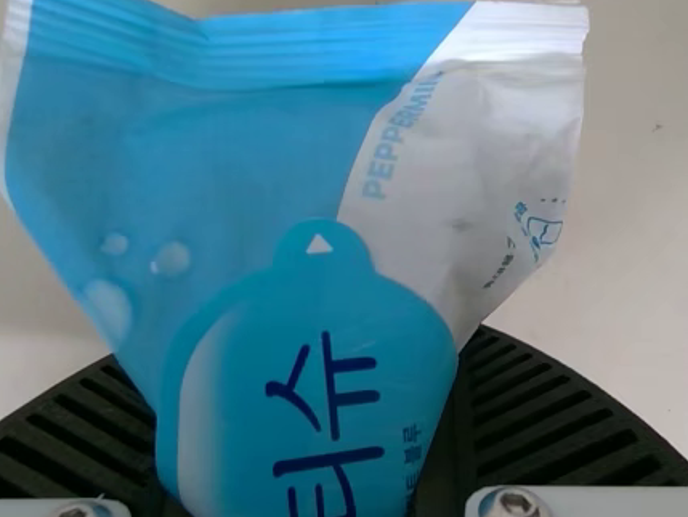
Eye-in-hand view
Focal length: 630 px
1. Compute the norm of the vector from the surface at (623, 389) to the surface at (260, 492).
Roughly 13 cm.
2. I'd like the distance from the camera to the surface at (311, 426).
Roughly 8 cm.
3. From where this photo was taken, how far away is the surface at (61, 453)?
Roughly 8 cm.
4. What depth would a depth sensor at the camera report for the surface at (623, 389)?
Roughly 17 cm.
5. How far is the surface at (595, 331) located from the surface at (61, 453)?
Roughly 13 cm.
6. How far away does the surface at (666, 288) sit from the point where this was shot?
Roughly 17 cm.
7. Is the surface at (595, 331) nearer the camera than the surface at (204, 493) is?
Nope.
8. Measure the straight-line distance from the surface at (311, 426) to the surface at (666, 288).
Roughly 13 cm.
